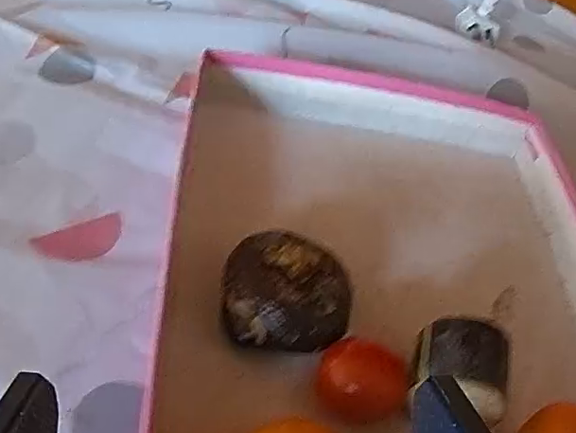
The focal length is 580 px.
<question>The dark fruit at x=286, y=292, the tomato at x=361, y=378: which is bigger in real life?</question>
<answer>the dark fruit</answer>
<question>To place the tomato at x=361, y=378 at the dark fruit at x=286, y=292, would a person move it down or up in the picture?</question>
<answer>up</answer>
